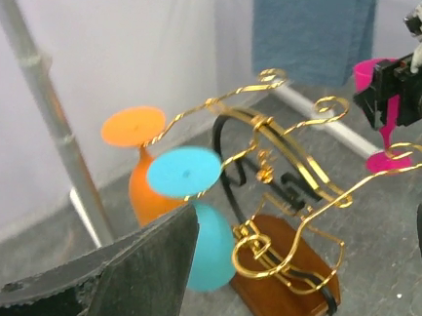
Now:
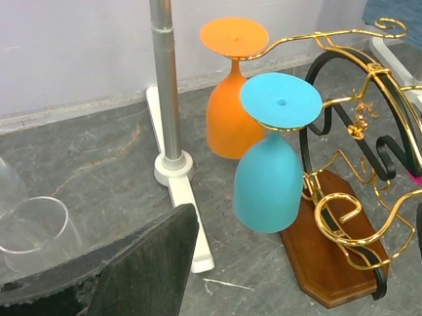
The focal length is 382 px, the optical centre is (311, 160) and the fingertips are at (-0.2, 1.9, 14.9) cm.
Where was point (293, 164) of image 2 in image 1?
[217, 221]
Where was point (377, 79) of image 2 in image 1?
[263, 129]
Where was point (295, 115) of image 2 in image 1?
[200, 181]
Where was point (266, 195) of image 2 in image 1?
[203, 256]
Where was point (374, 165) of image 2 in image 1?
[287, 199]
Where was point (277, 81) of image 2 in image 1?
[178, 155]
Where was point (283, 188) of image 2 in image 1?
[215, 246]
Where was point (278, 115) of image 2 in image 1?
[185, 186]
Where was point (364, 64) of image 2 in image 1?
[249, 120]
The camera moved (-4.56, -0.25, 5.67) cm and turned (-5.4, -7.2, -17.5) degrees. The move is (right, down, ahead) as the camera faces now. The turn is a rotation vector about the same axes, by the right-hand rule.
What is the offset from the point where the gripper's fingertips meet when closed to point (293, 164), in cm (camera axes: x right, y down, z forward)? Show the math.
Match in image 1: (217, 221)
Lens distortion: small
Corrected for the turn = (217, 221) rotated by (5.4, 7.2, 17.5) degrees = (258, 161)
Disparity in x = 258 − 293 = -35 px
Pixels from centre = 258 − 311 = -53 px
Depth = (focal length × move right − pixels from centre × move ahead) ÷ disparity = (382 × (-4.56) − (-53) × 5.67) ÷ (-35) = (-1741.92 − (-300.51)) ÷ (-35) = -1441.41 ÷ (-35) = 41.2 cm
Right of the camera = (x − centre x) × depth ÷ focal length = (293 − 311) × 41.2 ÷ 382 = -1.9 cm
Down from the camera = (y − centre y) × depth ÷ focal length = (164 − 160) × 41.2 ÷ 382 = 0.4 cm
Offset = (right, down, depth) − fingertips = (-1.9, 0.4, 41.2) − (-0.2, 1.9, 14.9) = (-1.7, -1.5, 26.3) cm
Between the fingers? no
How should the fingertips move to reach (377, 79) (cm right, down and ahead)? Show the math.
Match in image 1: (263, 129)
Lens distortion: small
Corrected for the turn = (263, 129) rotated by (5.4, 7.2, 17.5) degrees = (327, 87)
Disparity in x = 327 − 377 = -50 px
Pixels from centre = 327 − 311 = 16 px
Depth = (focal length × move right − pixels from centre × move ahead) ÷ disparity = (382 × (-4.56) − 16 × 5.67) ÷ (-50) = (-1741.92 − 90.72) ÷ (-50) = -1832.64 ÷ (-50) = 36.7 cm
Right of the camera = (x − centre x) × depth ÷ focal length = (377 − 311) × 36.7 ÷ 382 = 6.3 cm
Down from the camera = (y − centre y) × depth ÷ focal length = (79 − 160) × 36.7 ÷ 382 = -7.8 cm
Offset = (right, down, depth) − fingertips = (6.3, -7.8, 36.7) − (-0.2, 1.9, 14.9) = (6.5, -9.7, 21.8) cm
Between the fingers? no
